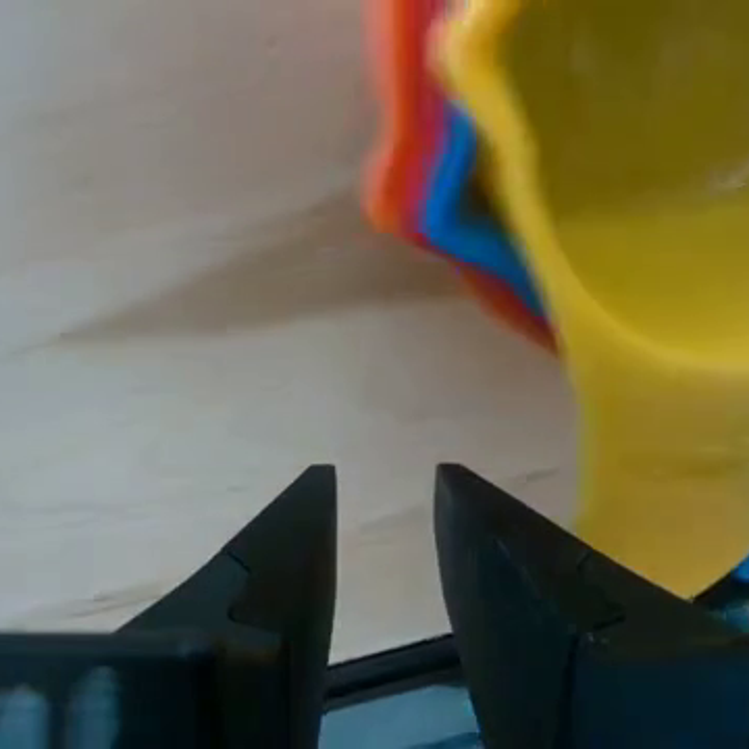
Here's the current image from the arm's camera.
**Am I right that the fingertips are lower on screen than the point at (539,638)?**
No.

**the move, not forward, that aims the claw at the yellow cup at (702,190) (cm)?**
5.7 centimetres to the right and 4.6 centimetres up, roughly.

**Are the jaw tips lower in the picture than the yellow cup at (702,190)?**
Yes.

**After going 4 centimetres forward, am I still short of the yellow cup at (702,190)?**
No

